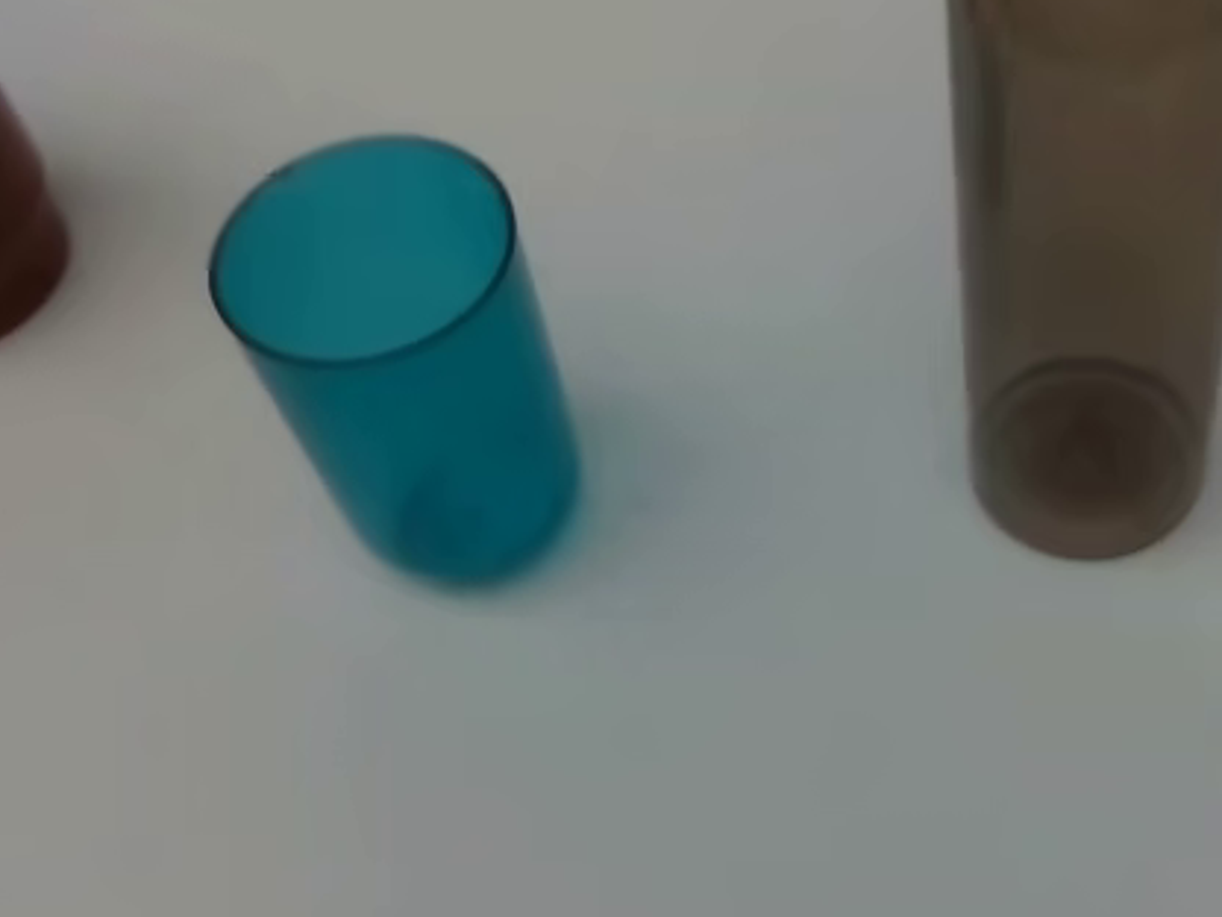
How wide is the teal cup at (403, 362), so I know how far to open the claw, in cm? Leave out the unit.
6.4
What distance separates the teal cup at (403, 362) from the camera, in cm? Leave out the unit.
38.4
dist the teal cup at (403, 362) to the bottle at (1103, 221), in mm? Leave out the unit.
150
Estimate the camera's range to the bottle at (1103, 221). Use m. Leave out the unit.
0.351
